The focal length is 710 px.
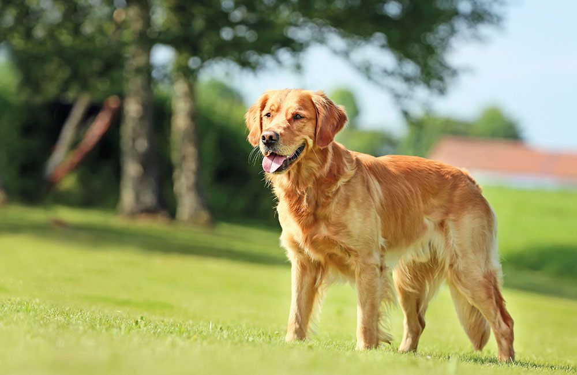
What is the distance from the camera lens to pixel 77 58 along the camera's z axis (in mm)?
17578

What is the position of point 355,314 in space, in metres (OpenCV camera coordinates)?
(1.12, 2.13, 11.93)

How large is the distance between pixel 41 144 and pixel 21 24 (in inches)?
257

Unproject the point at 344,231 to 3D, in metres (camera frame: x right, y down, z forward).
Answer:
(0.48, 0.38, 6.10)

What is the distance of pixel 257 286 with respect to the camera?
43.6 ft

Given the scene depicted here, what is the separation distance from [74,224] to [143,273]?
6813mm

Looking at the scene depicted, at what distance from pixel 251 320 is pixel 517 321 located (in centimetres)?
596

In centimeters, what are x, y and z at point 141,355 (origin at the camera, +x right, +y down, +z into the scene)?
(-85, 97, 411)

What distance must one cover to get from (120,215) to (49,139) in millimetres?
5161

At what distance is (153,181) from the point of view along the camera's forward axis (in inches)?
820

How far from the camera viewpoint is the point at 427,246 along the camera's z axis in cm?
692

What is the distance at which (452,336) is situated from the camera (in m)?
9.87

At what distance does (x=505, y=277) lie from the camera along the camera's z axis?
20.6 m

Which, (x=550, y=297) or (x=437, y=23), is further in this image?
(x=437, y=23)

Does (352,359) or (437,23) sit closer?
(352,359)

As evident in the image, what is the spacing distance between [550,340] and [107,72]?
12.5 m

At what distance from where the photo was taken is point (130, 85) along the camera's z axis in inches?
805

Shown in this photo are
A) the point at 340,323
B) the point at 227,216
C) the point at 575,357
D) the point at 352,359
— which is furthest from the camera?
the point at 227,216

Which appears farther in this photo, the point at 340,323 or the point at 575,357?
the point at 340,323

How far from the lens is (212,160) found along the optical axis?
2505 centimetres

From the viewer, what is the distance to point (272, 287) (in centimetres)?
1345

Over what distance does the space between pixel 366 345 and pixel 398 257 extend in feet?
3.51

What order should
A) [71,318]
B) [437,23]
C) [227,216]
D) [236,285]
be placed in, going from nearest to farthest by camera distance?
[71,318]
[236,285]
[437,23]
[227,216]
